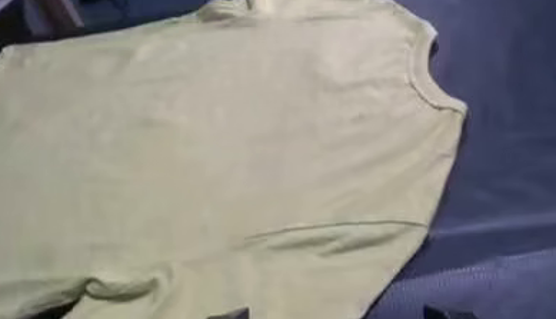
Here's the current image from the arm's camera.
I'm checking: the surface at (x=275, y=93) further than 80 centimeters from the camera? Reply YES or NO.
NO.
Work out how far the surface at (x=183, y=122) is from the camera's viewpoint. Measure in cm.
Close to 45 centimeters.
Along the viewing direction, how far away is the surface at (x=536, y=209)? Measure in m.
I'd estimate 0.28 meters.
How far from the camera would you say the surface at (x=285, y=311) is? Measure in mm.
Close to 268 millimeters.
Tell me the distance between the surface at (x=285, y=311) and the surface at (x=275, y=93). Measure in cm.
Around 24 centimeters, point to point.
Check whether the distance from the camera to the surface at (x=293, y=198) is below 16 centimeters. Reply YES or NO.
NO.
